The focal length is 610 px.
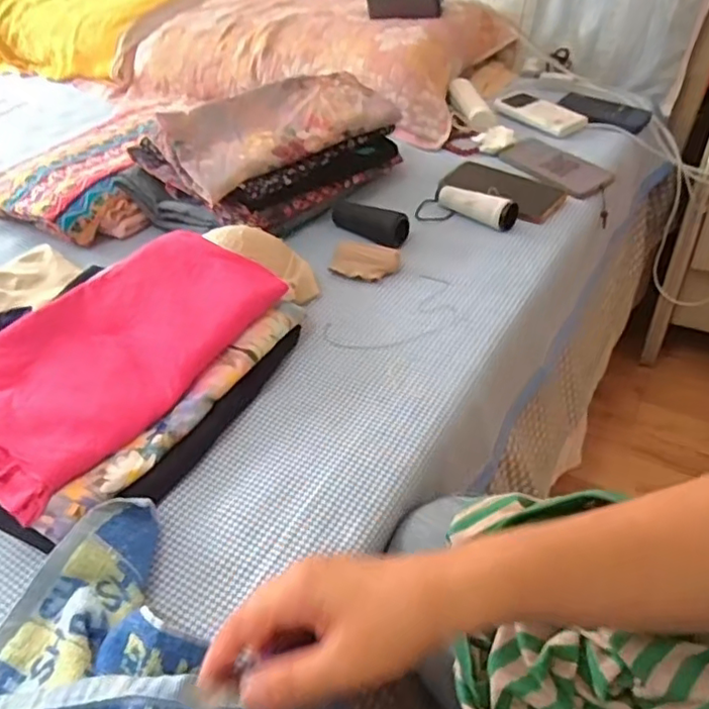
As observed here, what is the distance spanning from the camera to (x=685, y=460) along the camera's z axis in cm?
109.1

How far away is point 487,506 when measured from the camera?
46.7 centimetres

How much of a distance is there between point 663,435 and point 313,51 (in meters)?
0.929

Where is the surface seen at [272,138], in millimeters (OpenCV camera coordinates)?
(-104, -271, 767)

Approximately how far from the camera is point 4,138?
1.183 metres

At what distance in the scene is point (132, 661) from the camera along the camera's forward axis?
371mm

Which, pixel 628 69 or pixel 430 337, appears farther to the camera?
pixel 628 69

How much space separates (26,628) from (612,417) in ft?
3.473

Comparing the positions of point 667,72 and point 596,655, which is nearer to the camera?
point 596,655

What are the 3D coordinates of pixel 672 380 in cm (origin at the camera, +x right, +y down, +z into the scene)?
(63.4, 5.1, 121.9)

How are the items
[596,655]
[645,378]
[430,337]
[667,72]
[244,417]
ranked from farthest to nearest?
[645,378] → [667,72] → [430,337] → [244,417] → [596,655]

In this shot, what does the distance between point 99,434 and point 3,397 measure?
0.101 meters

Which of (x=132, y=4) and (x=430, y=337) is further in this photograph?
(x=132, y=4)

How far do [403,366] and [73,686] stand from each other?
0.381m

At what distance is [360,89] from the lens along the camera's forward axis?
0.847m

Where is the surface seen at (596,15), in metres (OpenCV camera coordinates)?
(0.418, -0.586, 1.055)

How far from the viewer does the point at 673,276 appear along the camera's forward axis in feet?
3.676

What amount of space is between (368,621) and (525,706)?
13.8 cm

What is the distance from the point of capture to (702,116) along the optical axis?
43.92 inches

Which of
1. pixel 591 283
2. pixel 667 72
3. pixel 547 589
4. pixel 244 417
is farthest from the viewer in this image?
pixel 667 72

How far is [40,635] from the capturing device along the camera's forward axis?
16.25 inches

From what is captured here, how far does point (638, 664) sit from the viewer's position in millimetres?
336

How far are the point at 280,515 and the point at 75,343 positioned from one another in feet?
0.854
